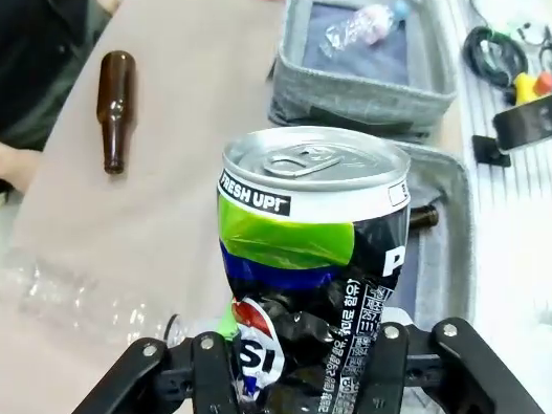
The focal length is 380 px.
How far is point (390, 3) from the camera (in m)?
0.55
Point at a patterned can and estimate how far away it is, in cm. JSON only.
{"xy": [315, 198], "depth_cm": 9.3}
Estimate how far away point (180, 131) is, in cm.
51.2
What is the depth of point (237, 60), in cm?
55.4
